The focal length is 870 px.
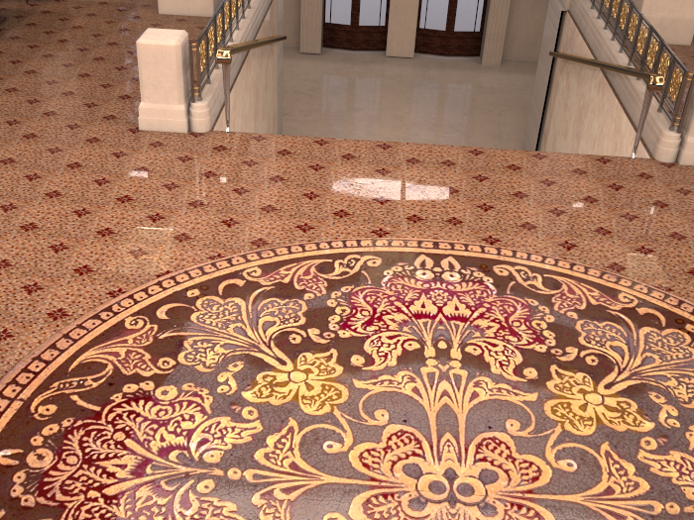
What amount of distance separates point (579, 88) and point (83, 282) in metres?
7.40

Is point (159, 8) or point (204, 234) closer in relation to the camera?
point (204, 234)

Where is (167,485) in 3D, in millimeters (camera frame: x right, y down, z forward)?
(-894, 1122, 4248)

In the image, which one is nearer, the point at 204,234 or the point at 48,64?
the point at 204,234

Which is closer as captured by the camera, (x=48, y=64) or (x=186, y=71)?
(x=186, y=71)

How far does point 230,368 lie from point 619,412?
2.24 m

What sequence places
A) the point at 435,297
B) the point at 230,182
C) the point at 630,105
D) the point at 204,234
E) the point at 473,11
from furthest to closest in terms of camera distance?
the point at 473,11 > the point at 630,105 > the point at 230,182 > the point at 204,234 > the point at 435,297

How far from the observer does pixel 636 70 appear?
8010 mm

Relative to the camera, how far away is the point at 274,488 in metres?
4.27

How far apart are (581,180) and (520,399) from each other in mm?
3134

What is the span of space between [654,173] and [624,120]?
1.41 meters

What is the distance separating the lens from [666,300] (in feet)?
19.6

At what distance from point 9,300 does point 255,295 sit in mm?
1578

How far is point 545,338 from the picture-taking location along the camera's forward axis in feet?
18.1

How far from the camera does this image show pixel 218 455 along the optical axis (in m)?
4.45

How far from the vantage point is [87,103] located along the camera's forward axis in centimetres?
854

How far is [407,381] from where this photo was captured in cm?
507

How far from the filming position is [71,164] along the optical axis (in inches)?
289

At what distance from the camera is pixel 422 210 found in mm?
6944

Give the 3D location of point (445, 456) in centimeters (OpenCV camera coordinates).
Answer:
(52, 103, 454)

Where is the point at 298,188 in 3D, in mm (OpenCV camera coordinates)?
(-393, -575, 7169)

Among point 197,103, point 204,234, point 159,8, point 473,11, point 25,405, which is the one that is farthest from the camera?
point 473,11

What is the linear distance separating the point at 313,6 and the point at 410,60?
7.92ft
